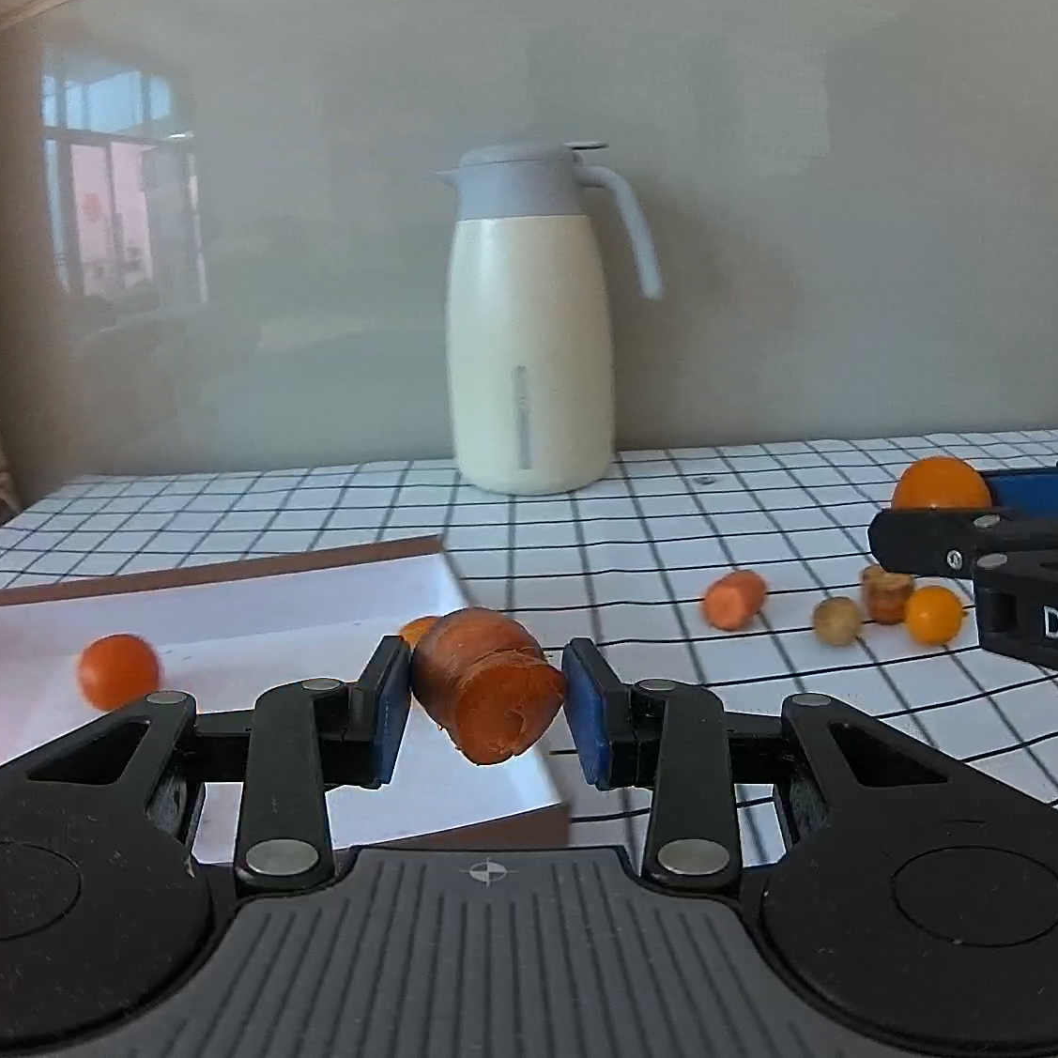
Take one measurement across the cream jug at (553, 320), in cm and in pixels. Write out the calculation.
True span ≈ 26.5 cm
Edge pixels: (552, 144), (554, 492)
Apparent span = sqrt((554 - 552)^2 + (492 - 144)^2) = 348 px
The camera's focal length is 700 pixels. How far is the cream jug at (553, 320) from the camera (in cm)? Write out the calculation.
Distance from the camera = focal length * true span / apparent span = 700 * 26.5 / 348 = 53.3 cm
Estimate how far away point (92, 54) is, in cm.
53.7
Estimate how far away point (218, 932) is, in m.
0.050
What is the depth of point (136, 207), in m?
0.593
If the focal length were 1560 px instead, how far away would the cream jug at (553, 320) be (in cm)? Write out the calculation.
Distance from the camera = focal length * true span / apparent span = 1560 * 26.5 / 348 = 118.8 cm
